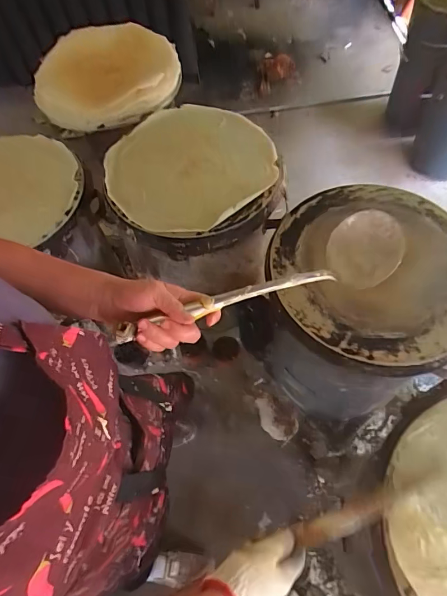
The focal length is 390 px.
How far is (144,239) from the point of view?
2.669 feet

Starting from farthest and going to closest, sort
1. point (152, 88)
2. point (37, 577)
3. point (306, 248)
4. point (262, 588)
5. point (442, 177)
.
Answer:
point (442, 177) > point (152, 88) > point (306, 248) > point (262, 588) > point (37, 577)

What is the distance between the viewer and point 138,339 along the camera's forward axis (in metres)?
0.431

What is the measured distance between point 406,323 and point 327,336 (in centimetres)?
13.8

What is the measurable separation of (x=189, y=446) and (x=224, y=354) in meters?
0.345

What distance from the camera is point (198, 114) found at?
87.6 centimetres

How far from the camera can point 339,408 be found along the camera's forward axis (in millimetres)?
1002

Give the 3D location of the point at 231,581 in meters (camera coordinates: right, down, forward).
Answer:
(0.009, 0.321, 0.444)

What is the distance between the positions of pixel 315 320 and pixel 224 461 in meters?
0.860

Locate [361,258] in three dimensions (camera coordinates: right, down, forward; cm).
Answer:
(17.4, -5.0, 49.5)

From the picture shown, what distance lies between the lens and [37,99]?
102.6 cm

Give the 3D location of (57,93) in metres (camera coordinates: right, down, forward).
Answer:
(-0.424, -0.524, 1.005)

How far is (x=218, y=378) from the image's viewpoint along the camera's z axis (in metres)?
1.469

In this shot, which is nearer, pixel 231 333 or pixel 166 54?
pixel 166 54

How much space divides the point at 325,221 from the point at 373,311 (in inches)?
8.25

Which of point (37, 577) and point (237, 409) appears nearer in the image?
point (37, 577)

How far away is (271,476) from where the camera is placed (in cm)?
131.0

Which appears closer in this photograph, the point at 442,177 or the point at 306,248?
the point at 306,248

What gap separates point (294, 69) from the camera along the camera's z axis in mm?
2225

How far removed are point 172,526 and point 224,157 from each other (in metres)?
1.090

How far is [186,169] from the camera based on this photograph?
0.828 meters

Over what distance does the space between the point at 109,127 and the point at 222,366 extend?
88.4 centimetres

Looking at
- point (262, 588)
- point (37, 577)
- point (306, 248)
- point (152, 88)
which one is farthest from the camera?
point (152, 88)
